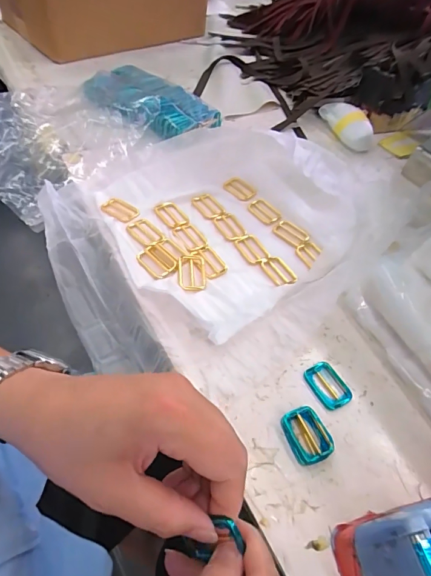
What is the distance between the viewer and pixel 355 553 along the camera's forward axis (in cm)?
26.0

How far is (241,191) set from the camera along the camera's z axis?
0.54m

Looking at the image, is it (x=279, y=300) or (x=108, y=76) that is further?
(x=108, y=76)

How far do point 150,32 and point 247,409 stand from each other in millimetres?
1105

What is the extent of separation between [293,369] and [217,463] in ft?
0.61

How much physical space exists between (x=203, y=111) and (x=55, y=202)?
288mm

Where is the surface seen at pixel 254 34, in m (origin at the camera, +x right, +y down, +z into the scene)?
(0.091, -0.587, 0.892)

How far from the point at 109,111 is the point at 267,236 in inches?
11.63

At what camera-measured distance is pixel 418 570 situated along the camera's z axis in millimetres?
211

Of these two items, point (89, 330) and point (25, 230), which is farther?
point (25, 230)

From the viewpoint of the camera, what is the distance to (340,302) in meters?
0.43

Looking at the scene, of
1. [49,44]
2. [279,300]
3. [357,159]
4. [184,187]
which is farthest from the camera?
[49,44]

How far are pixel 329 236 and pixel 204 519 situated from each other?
347 mm

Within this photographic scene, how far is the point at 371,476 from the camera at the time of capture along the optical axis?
32.0 cm

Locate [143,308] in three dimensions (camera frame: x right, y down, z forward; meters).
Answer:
(-0.075, 0.021, 0.401)

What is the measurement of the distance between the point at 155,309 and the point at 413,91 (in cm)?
59.1

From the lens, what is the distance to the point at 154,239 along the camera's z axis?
46.3 centimetres

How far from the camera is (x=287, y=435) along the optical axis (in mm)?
331

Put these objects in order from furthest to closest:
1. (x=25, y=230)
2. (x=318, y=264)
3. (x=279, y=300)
(x=25, y=230) → (x=318, y=264) → (x=279, y=300)

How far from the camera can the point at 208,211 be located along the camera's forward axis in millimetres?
508

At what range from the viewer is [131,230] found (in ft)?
1.53

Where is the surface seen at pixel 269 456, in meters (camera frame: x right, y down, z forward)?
(0.045, 0.141, 0.323)

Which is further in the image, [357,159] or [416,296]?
[357,159]
